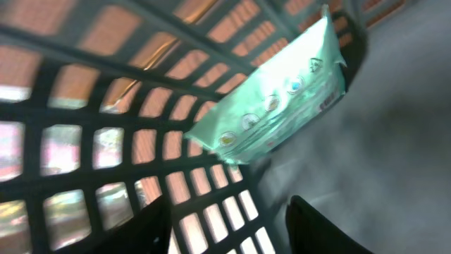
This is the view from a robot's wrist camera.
I need to center on the pale teal foil packet at (294, 85). Shift left or right?

Right

What's the vertical misalignment between the gripper heading and the pale teal foil packet at (294, 85), seen in the wrist cam? (in cm)

Up by 3.4 centimeters

What's the distance from my viewpoint to the pale teal foil packet at (294, 85)? (in cm)

13.8 centimeters

